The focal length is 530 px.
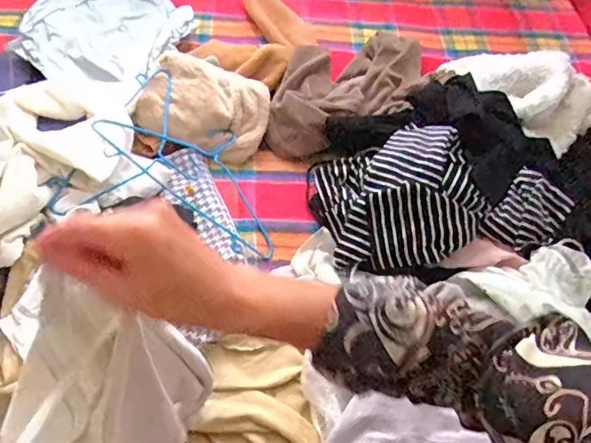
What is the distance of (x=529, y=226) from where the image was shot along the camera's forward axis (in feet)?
3.57

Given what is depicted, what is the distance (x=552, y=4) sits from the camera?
1779 mm

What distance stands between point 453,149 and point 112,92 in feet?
2.46

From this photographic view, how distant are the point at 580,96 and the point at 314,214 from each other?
0.73 m

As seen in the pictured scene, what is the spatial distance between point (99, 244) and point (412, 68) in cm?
118.9

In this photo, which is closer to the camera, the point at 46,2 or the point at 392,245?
the point at 392,245

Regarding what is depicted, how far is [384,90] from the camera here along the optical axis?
128.3 cm

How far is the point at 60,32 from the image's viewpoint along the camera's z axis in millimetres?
1284

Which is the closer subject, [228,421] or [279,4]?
[228,421]

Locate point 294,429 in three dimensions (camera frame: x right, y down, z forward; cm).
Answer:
(-0.2, 34.4, 88.4)

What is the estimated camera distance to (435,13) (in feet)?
5.57

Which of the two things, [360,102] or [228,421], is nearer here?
[228,421]

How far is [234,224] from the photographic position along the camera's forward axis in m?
1.11

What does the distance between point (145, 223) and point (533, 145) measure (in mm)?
1146

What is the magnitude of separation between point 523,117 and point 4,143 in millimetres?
1102

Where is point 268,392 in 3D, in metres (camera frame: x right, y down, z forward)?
(-0.047, 0.293, 0.914)

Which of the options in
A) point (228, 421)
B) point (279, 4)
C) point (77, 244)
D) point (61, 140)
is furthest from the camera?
point (279, 4)

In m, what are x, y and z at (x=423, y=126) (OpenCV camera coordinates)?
(0.268, -0.199, 1.127)

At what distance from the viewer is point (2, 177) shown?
92.2 cm

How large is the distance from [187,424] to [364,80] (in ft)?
2.85

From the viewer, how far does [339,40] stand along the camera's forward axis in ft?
4.95

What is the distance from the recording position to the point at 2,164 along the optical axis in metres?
0.94

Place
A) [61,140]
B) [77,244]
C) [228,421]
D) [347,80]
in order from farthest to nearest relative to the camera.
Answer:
[347,80]
[61,140]
[228,421]
[77,244]
